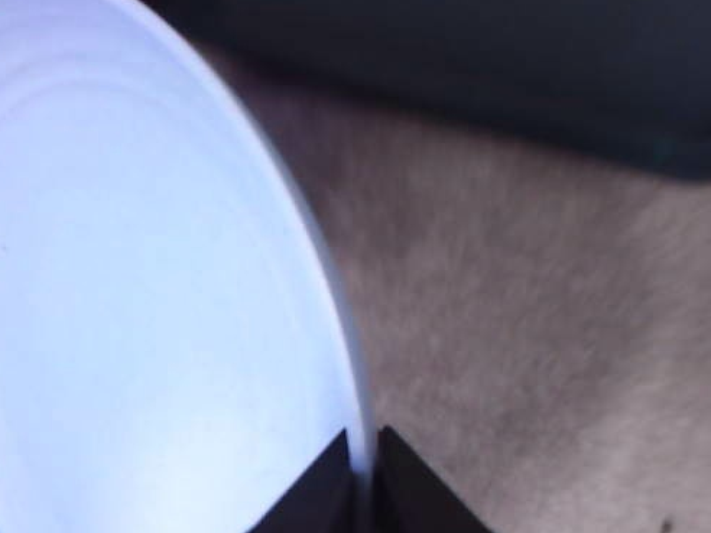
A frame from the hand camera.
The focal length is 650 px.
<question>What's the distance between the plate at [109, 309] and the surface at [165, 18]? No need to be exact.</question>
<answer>6 in.</answer>
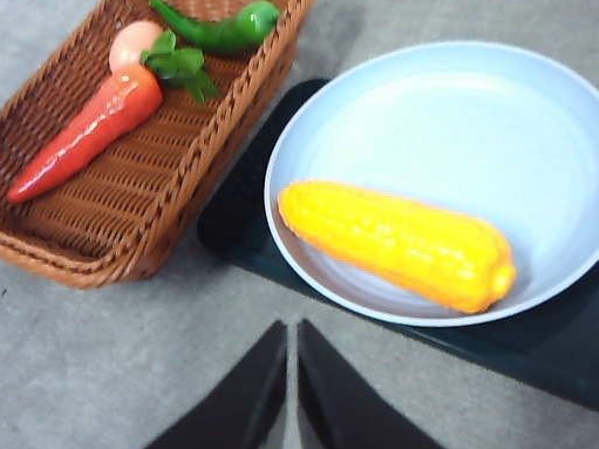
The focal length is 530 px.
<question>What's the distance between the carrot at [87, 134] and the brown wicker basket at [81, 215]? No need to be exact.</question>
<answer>2 in.</answer>
